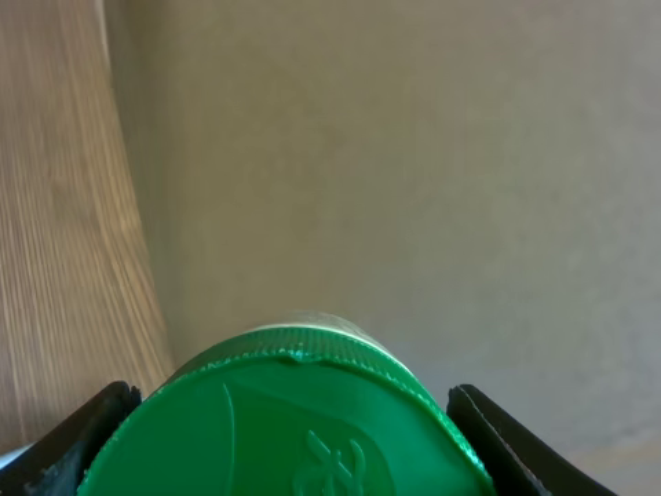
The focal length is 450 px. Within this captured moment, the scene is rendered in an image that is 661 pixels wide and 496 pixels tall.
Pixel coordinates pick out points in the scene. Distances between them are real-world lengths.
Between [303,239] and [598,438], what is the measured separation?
0.680 ft

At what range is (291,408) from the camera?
6.3 cm

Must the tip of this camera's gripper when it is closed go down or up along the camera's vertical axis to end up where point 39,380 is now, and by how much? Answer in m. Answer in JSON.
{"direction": "down", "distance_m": 0.042}

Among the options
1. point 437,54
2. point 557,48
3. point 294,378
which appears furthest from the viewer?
point 437,54

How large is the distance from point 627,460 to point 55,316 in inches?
12.91

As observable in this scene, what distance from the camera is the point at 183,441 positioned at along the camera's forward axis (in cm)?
6.2

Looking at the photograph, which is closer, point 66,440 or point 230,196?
point 66,440

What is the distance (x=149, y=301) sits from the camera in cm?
35.1

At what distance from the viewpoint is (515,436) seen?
6.9cm

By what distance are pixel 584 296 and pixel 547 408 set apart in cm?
6.2

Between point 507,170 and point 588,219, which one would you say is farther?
point 507,170

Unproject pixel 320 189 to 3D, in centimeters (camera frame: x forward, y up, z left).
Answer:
(32.6, 4.3, 0.8)

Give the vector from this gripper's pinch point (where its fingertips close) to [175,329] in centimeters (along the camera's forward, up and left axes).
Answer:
(26.1, -3.2, 12.0)

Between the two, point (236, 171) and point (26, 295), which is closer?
point (26, 295)

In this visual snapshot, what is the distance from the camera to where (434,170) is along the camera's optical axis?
0.952 feet

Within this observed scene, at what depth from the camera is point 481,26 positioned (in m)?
0.292

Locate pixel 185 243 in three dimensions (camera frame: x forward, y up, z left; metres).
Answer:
(0.376, 0.004, 0.125)

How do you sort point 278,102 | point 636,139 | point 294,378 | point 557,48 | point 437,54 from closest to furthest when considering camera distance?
point 294,378 < point 636,139 < point 557,48 < point 437,54 < point 278,102

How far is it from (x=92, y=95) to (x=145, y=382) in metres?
0.265

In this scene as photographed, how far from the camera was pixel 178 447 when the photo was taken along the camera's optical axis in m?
0.061

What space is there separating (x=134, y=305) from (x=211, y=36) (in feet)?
0.824

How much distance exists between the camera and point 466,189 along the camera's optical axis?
0.916 feet

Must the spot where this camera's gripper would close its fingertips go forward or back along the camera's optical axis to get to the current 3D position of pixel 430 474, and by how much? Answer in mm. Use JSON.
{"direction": "back", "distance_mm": 32}

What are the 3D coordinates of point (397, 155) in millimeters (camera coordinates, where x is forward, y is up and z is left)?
(303, 63, -44)

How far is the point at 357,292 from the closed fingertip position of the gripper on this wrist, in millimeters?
206

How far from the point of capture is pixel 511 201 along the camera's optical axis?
0.873 ft

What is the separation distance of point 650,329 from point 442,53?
20.3cm
